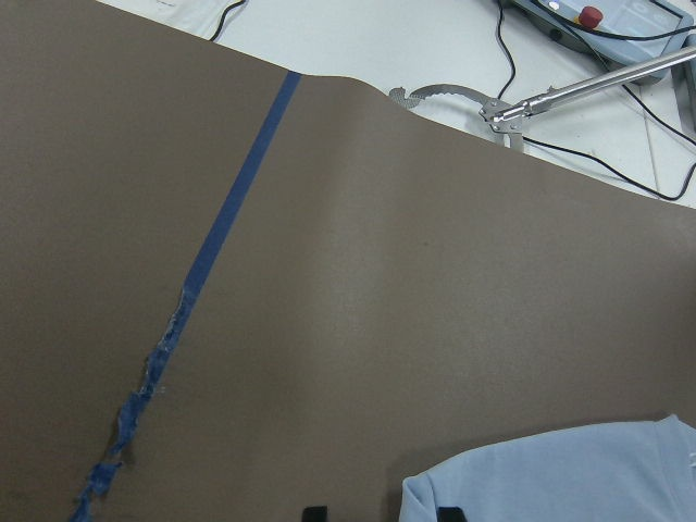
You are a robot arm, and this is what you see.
How far away from the viewer does the spot at pixel (541,184) sit?
[A] 54.7 centimeters
[B] 37.6 centimeters

B

Can you tell how far the spot at pixel (69,398) is from the camera?
[A] 22.4 centimeters
[B] 34.1 centimeters

A

Which is further into the scene, the spot at pixel (388,44) or the spot at pixel (99,225)?
[A] the spot at pixel (99,225)
[B] the spot at pixel (388,44)

B

Depth to the spot at pixel (281,79), please.
[A] 62.9 centimeters
[B] 36.7 centimeters

B

Could you work out the distance between the spot at pixel (72,239) and the spot at pixel (69,398)?
[A] 1.9 centimeters
[B] 8.5 centimeters
[C] 4.0 centimeters
[D] 18.0 centimeters

B

